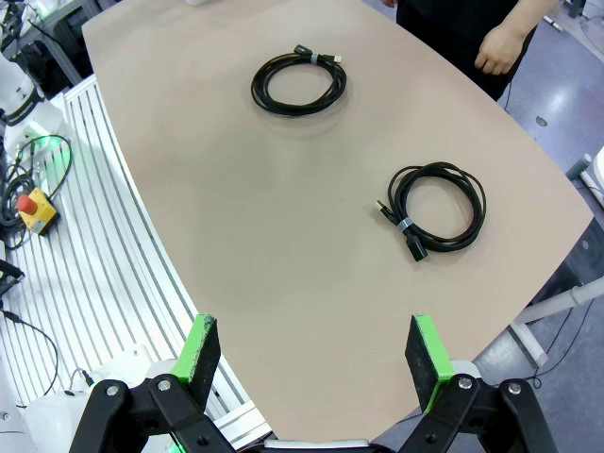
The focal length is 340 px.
In camera coordinates, the ribbed white platform at 86,284 has a depth of 0.586 m.
Measured from the camera, the point at 360,354 is 0.384 m away.
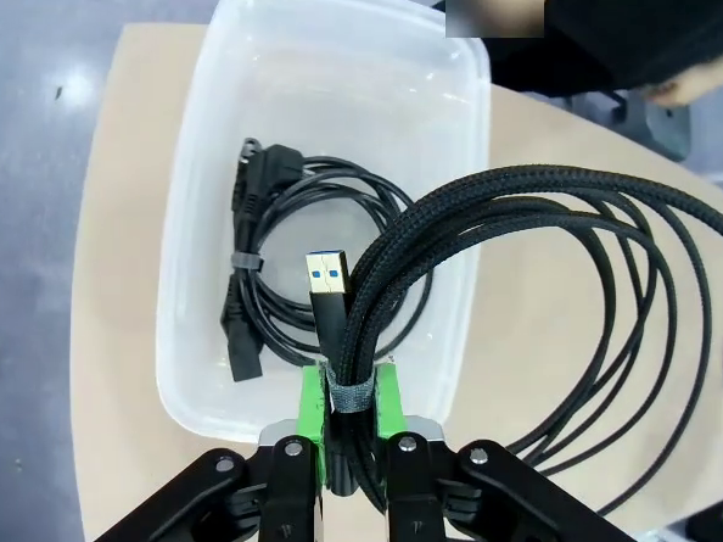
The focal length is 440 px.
In camera coordinates, the point at 188,200 has a depth of 0.269 m.
Measured from the camera, the blue tongue at 332,273 is 0.131 m away.
